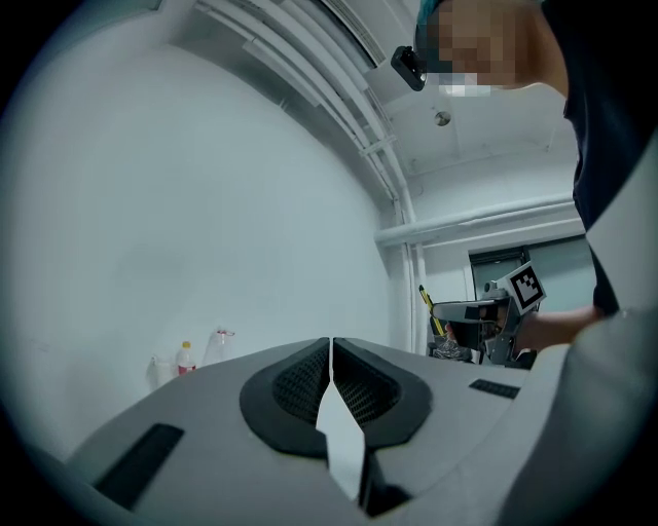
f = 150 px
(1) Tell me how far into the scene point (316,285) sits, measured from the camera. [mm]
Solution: It's roughly 1007 millimeters from the lens.
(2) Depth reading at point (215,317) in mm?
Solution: Maybe 515 millimeters.
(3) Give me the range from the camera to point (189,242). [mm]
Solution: 474 millimeters.
